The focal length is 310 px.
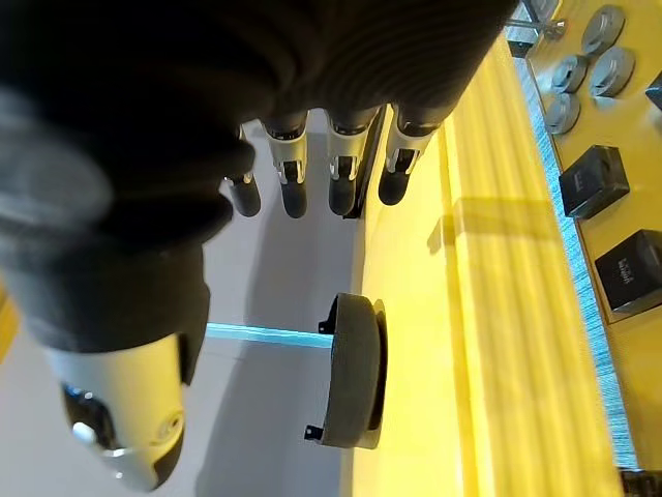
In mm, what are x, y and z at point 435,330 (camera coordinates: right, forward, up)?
(61, 169, -38)

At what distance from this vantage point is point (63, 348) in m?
0.063

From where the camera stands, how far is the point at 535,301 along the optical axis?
0.465ft

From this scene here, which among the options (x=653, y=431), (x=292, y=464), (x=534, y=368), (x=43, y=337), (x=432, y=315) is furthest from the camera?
(x=292, y=464)

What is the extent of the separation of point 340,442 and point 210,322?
669mm

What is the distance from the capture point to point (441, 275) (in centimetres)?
17.0

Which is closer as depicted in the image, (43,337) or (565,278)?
(43,337)

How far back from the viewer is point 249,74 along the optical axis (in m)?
0.050

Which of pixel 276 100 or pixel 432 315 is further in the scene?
pixel 432 315

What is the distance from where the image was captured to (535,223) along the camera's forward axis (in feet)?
0.525

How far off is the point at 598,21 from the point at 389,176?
2.586 ft

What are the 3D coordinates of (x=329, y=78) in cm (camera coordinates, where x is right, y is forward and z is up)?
(0.1, 6.5, 3.8)

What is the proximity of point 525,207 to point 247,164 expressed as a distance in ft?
0.517

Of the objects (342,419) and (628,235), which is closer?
(342,419)

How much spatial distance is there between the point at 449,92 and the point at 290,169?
3.30 inches

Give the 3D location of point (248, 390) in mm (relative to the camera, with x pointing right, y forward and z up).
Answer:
(-190, 796, -331)

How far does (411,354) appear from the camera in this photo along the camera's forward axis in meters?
0.216

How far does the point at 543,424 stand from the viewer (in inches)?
4.63

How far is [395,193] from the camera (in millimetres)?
141

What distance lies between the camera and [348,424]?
0.297 m

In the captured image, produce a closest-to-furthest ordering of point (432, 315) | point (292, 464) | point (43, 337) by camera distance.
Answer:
point (43, 337), point (432, 315), point (292, 464)

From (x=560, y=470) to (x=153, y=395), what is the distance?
139mm
